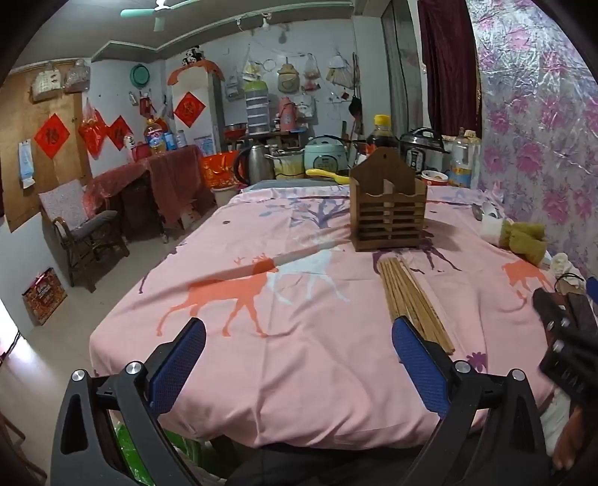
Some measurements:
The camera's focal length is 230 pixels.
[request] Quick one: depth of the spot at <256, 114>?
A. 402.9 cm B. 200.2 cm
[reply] B
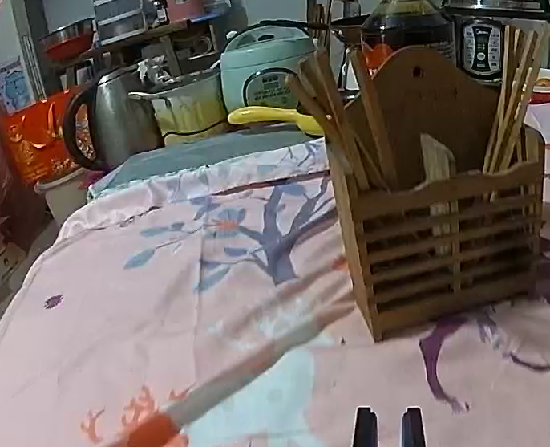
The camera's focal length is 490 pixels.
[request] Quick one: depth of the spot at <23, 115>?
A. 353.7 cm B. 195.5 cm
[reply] B
